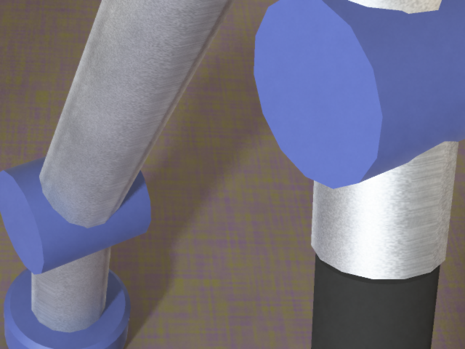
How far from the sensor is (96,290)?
1.941 ft

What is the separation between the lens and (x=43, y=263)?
1.718 feet

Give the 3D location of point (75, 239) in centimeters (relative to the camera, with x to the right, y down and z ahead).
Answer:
(-9.1, 3.7, 52.7)

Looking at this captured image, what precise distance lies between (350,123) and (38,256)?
28.9 centimetres

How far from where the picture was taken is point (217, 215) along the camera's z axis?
2.463ft

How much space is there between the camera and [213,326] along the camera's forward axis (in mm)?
674

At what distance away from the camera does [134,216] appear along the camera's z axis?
54.5 cm

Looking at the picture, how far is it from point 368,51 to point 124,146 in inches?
7.73

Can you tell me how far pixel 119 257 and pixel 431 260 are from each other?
16.31 inches

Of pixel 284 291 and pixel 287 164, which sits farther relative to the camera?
pixel 287 164

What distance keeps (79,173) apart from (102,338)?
177mm

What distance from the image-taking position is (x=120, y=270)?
27.42 inches

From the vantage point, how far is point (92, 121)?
16.91 inches

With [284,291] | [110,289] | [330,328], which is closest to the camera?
[330,328]

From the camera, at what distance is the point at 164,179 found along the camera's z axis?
76.9cm

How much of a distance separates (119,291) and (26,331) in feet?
0.23

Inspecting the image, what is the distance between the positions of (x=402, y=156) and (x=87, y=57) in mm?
172

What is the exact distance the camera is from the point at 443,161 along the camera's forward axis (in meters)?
0.31

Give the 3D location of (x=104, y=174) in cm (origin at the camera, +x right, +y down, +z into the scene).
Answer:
(-6.5, 0.0, 46.8)

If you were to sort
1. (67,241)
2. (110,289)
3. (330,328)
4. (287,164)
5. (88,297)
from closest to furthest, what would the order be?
1. (330,328)
2. (67,241)
3. (88,297)
4. (110,289)
5. (287,164)

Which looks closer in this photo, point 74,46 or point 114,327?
point 114,327

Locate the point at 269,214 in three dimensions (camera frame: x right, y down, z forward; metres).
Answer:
(0.031, 0.033, 0.761)

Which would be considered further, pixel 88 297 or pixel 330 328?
pixel 88 297
